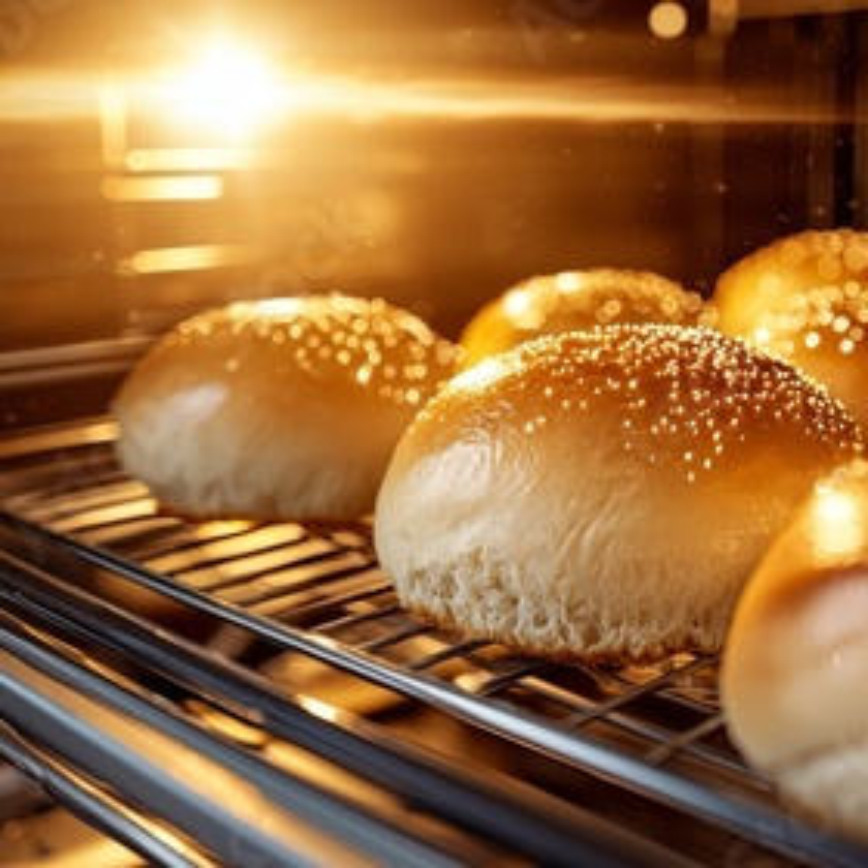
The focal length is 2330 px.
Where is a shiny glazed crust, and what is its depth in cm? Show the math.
Position in the image: (606, 488)
Edge pixels: (382, 556), (847, 420)
Size in the image = sqrt((847 - 382)^2 + (556 - 420)^2) = 484 px
Real size: about 10.3 cm
Distance = focal length * real size / size in the image = 2330 * 10.3 / 484 = 49.6 cm
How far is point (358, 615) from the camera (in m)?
0.511
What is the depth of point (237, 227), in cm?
70.8
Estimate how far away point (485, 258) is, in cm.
72.3
